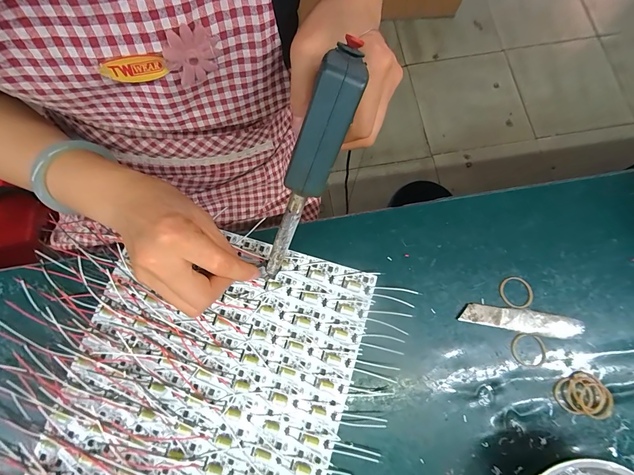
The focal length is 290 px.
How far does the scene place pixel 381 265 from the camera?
0.936ft

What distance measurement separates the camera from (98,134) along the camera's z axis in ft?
1.001

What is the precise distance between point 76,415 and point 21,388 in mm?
59

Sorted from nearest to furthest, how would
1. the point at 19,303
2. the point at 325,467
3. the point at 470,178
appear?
the point at 325,467 → the point at 19,303 → the point at 470,178

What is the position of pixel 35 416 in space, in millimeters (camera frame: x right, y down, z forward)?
(-241, 154, 253)

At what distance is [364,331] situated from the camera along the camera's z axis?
26.9 cm

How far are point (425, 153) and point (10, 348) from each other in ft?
3.768

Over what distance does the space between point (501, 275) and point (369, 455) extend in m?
0.200

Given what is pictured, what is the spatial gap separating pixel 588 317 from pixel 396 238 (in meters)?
0.191

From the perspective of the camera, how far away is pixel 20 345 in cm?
26.6

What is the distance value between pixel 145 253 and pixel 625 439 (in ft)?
1.376

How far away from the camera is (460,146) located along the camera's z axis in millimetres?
1117

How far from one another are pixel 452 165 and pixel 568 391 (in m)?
0.935

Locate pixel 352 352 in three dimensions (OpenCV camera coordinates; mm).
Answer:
(31, 103, 265)

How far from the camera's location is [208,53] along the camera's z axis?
0.676 ft

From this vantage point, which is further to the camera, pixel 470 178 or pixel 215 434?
pixel 470 178

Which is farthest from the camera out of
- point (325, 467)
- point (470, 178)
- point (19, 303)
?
point (470, 178)

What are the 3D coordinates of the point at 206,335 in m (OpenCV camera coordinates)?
(-0.101, 0.090, 0.270)

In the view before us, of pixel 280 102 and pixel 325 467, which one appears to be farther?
pixel 280 102

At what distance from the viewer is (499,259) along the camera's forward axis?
0.287 meters

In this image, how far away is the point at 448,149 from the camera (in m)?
1.098

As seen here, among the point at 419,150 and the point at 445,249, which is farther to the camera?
the point at 419,150

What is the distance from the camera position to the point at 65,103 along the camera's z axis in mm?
216
